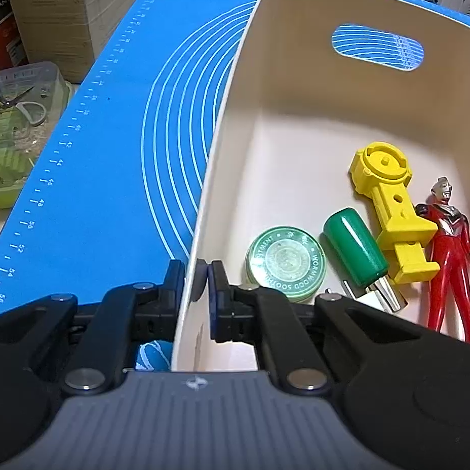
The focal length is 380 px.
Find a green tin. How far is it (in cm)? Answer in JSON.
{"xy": [286, 265], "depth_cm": 21.4}
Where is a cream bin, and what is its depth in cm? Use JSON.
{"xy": [375, 0], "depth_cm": 24.1}
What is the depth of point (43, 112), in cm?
73.8
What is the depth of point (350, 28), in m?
0.42
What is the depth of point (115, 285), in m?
0.23
